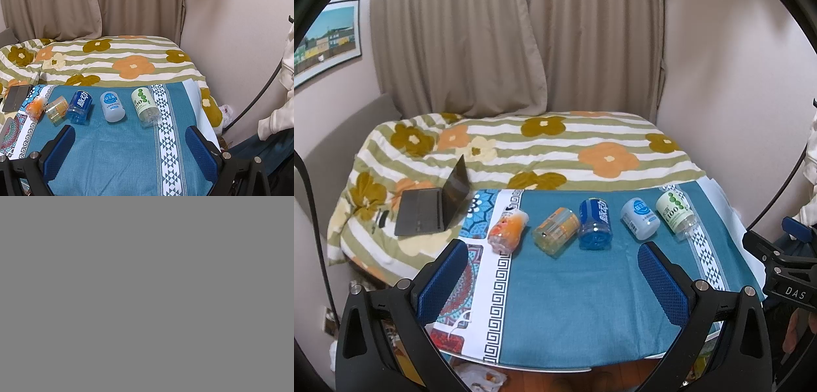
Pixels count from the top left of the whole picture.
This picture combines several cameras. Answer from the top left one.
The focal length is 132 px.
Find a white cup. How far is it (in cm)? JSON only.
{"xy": [112, 107], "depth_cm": 35.5}
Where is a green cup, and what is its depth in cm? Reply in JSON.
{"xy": [146, 107], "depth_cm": 35.1}
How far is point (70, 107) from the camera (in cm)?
34.6
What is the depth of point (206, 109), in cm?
54.3
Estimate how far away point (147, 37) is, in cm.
132.1
